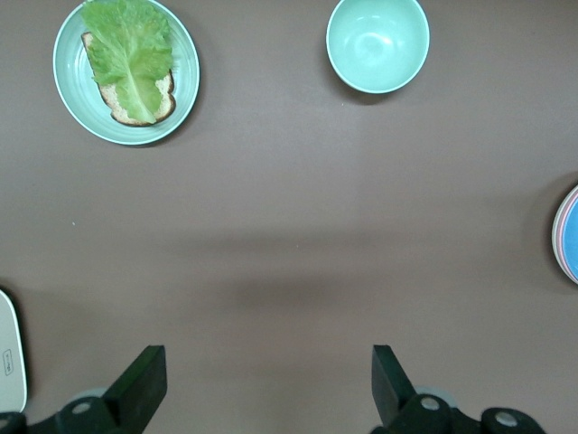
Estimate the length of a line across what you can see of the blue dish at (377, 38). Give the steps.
Actual size: about 13.1 cm
Edge pixels: (327, 47), (428, 47)
Size in pixels = 428 - 327 = 101 px
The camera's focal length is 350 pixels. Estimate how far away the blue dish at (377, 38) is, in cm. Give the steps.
Distance = focal length * actual size / size in pixels = 350 * 13.1 / 101 = 45.4 cm
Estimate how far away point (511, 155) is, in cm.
52.3
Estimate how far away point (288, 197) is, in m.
0.53
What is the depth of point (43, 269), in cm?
54.5
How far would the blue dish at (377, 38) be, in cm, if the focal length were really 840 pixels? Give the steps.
Distance = focal length * actual size / size in pixels = 840 * 13.1 / 101 = 109.0 cm
